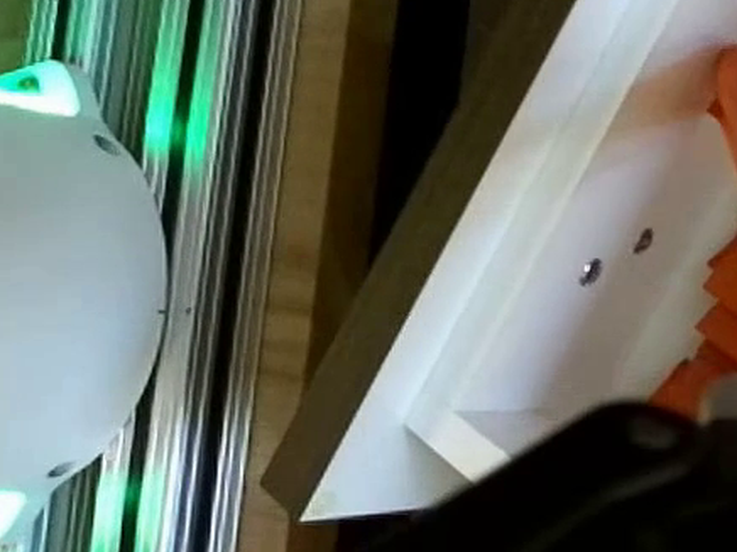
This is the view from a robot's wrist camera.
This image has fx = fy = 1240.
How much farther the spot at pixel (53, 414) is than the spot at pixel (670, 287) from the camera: 0.07 meters.
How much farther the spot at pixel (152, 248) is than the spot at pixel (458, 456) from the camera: 0.14 meters.
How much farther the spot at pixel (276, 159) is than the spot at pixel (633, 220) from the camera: 0.13 meters.
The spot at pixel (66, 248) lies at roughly 0.46 meters from the camera.
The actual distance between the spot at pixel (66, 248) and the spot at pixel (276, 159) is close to 0.08 meters.
